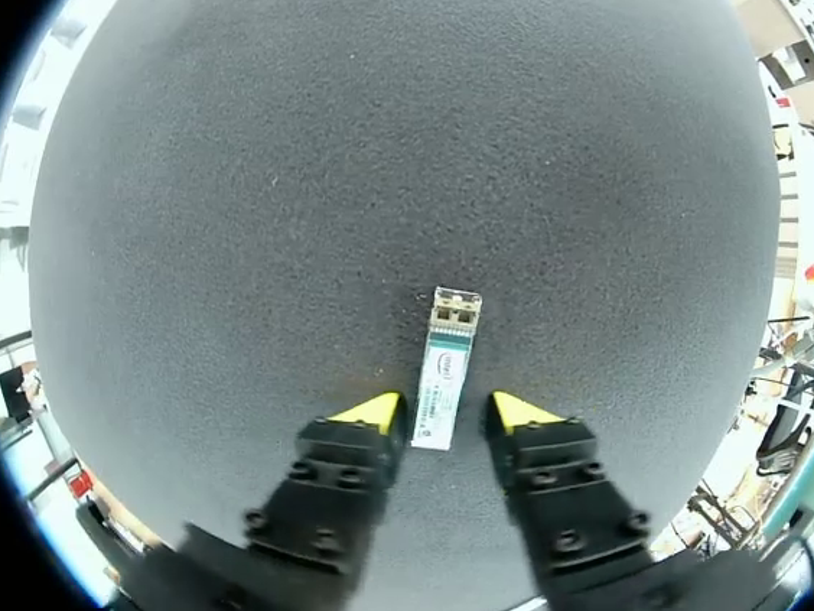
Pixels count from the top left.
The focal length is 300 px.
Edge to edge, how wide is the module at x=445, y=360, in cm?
For the module at x=445, y=360, the width is 1.4 cm.
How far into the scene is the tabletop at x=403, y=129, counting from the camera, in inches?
Measured from the camera, the tabletop at x=403, y=129 is 3.6 in away.
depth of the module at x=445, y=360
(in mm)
Looking through the camera, the module at x=445, y=360 is about 88 mm away.
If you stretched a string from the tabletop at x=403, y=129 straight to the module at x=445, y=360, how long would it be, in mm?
Between the tabletop at x=403, y=129 and the module at x=445, y=360, the distance is 75 mm.
